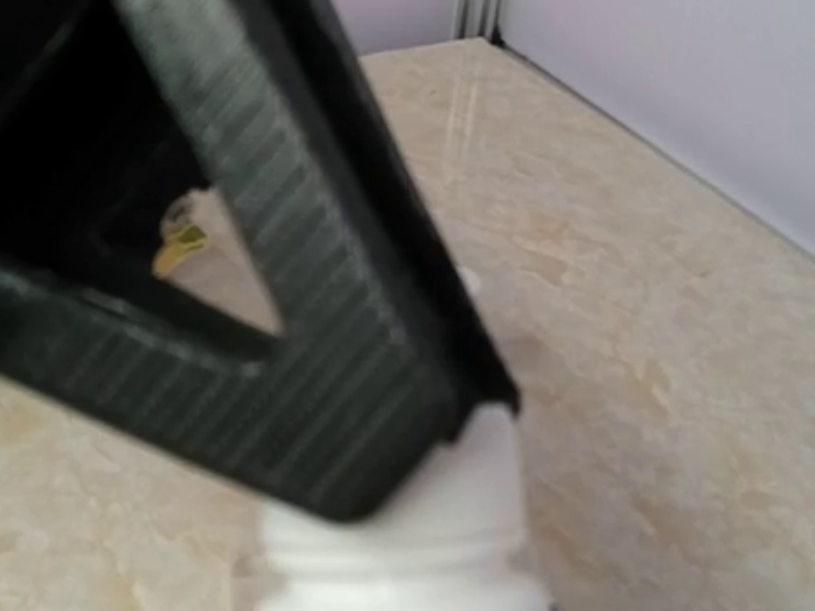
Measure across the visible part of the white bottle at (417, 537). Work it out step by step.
Actual size: about 2.4 cm
Edge pixels: (262, 537), (527, 537)
Size in pixels = 527 - 262 = 265 px
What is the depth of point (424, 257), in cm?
9.1
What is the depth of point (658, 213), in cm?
65.3
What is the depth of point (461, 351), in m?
0.084
